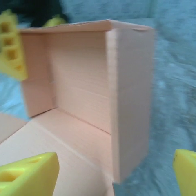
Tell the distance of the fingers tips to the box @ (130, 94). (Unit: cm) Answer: 3.9 centimetres.
